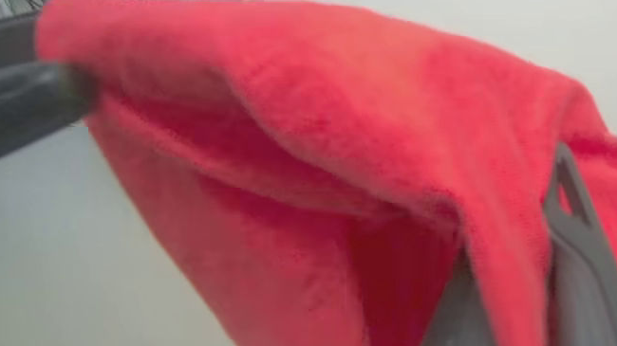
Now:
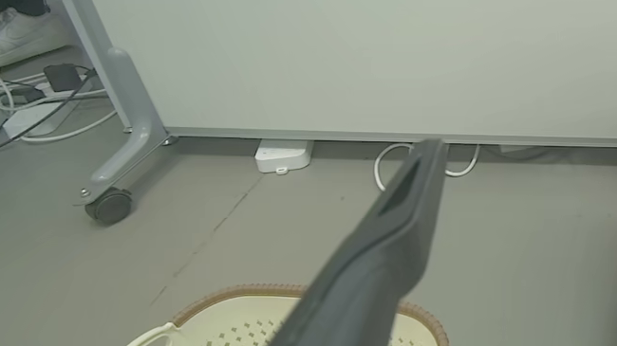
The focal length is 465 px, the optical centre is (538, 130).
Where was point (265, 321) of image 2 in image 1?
out of view
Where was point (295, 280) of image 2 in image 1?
hidden
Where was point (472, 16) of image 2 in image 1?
out of view
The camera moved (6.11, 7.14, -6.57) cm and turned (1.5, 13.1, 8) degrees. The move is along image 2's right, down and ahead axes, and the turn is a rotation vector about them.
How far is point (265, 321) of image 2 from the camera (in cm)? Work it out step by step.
Match in image 1: out of view, so can't triangulate
Depth by eye ≈ 50.3 cm
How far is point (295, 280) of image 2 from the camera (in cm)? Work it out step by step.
Match in image 1: hidden, so can't triangulate
Depth by eye ≈ 68.4 cm
